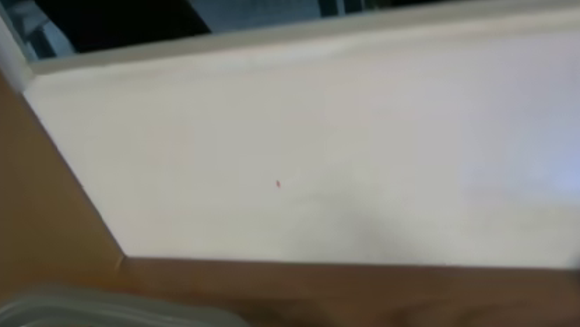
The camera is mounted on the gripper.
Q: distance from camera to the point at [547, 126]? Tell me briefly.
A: Looks like 52.7 centimetres.
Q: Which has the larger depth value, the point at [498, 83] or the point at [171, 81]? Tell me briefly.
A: I think the point at [171, 81].
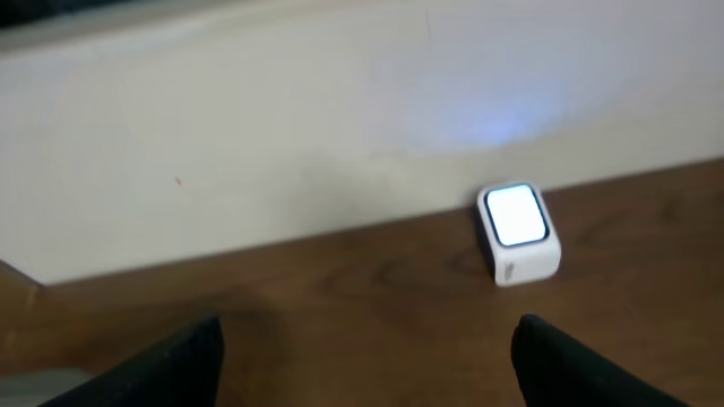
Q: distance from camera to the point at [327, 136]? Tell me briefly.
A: Looks like 48.9 centimetres.
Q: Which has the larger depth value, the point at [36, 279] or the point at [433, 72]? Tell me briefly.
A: I think the point at [36, 279].
